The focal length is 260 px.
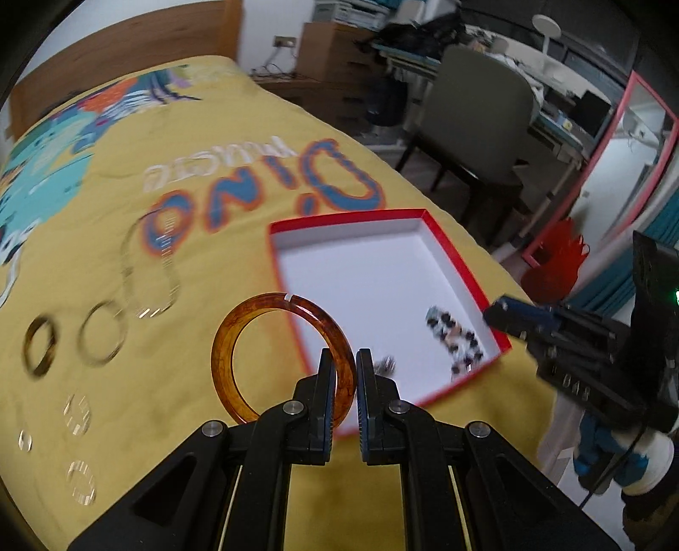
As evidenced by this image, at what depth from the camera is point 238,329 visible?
4.69 inches

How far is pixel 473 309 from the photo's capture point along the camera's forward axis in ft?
0.91

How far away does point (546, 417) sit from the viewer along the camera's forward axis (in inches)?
8.78

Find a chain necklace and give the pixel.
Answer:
(149,272)

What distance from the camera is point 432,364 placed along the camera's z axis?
0.806ft

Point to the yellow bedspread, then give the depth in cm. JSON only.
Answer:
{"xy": [178, 140], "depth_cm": 39.6}

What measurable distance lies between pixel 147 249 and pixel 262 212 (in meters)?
0.15

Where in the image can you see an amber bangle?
[237, 339]

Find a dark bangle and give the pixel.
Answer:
(40,349)

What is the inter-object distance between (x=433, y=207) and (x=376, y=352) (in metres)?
0.31

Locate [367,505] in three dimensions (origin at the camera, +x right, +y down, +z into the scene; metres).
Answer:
(0.018, 0.172, 0.154)

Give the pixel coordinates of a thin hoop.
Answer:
(101, 334)

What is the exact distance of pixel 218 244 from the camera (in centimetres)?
26.5

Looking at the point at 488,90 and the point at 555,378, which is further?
the point at 488,90

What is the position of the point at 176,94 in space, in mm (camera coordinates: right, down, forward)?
(-642, -742, 623)

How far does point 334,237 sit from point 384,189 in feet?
0.56

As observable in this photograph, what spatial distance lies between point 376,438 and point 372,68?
189.6cm

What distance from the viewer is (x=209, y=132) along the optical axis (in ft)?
1.41

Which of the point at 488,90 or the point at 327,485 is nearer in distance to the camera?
the point at 327,485

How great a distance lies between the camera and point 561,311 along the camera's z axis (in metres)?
0.16

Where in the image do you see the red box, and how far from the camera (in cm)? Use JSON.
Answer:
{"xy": [450, 250], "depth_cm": 29.7}

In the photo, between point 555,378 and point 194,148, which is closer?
point 555,378

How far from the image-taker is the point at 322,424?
7.1 cm
